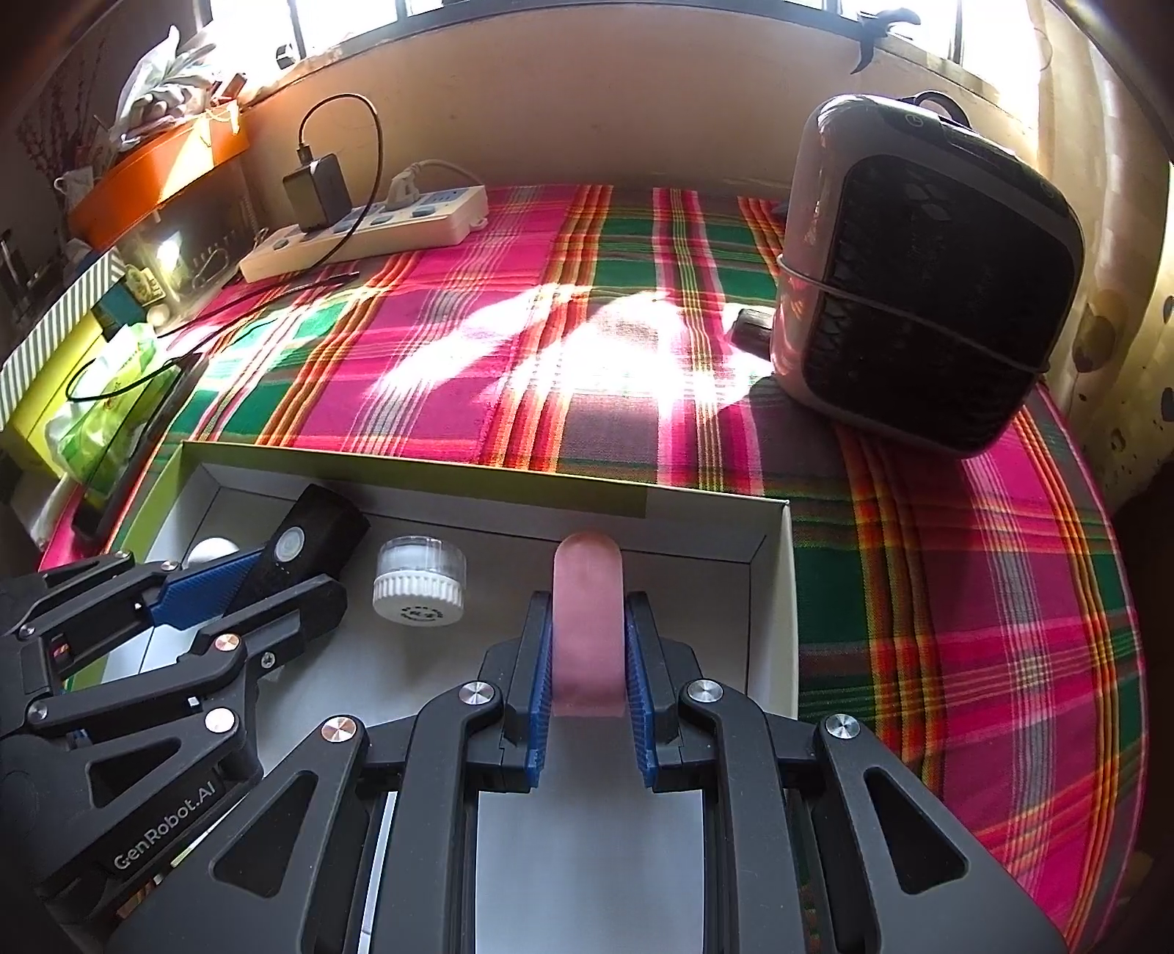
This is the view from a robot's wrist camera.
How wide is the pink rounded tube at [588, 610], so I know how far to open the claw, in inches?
0.7 in
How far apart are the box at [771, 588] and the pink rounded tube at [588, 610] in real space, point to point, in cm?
4.8 cm
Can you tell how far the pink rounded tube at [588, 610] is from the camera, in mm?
107 mm
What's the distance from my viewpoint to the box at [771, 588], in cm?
10.9 cm
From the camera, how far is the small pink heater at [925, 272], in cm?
9.8 cm
